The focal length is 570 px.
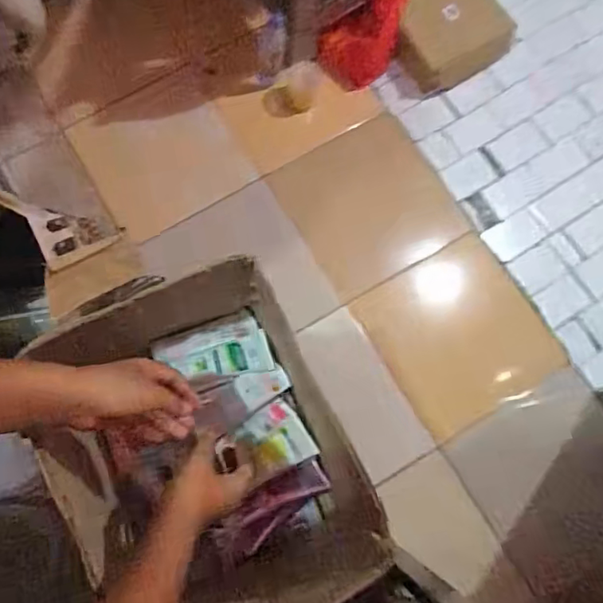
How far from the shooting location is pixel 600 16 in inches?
66.14

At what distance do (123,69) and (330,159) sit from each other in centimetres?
58.9

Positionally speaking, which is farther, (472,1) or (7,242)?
(472,1)

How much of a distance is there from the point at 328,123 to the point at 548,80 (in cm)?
61.8

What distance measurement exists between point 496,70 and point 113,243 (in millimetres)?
1259

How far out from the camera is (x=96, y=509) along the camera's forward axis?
650 millimetres

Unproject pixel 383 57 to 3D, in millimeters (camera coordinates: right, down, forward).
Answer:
(202, -644, 1535)

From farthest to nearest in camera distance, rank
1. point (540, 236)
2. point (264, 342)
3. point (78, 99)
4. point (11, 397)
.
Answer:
point (540, 236) → point (78, 99) → point (264, 342) → point (11, 397)

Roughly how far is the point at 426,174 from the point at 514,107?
0.974 feet

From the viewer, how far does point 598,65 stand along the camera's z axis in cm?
166.1

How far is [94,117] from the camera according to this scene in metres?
1.431

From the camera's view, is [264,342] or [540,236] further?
[540,236]

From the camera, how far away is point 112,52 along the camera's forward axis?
1.362 meters

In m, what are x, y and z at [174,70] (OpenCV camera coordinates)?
(-0.341, -0.606, 1.451)

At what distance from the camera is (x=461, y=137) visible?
1.587 metres

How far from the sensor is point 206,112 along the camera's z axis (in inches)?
58.60

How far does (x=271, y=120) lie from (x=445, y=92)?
48.1 cm

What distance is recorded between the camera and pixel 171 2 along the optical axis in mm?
1319

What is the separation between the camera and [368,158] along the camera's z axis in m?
1.562

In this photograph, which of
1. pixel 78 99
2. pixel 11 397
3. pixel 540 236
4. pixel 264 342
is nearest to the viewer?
pixel 11 397

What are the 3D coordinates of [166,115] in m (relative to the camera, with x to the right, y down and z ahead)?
(-0.374, -0.505, 1.500)

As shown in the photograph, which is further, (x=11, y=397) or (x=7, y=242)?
(x=7, y=242)

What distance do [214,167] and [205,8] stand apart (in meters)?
0.386
